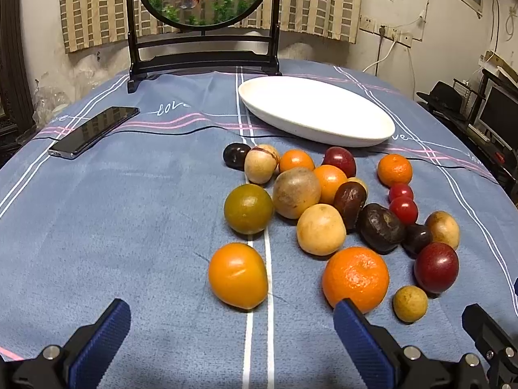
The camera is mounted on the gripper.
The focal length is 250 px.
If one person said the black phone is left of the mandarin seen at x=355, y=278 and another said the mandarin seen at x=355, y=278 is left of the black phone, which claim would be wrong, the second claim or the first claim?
The second claim.
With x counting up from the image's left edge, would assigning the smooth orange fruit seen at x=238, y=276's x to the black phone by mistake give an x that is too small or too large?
Too large.
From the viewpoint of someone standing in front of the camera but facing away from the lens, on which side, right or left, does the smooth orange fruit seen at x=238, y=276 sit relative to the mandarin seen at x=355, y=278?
Left.
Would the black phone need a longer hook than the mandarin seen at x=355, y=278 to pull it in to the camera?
Yes.
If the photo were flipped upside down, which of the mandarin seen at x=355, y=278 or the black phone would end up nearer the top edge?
The mandarin.
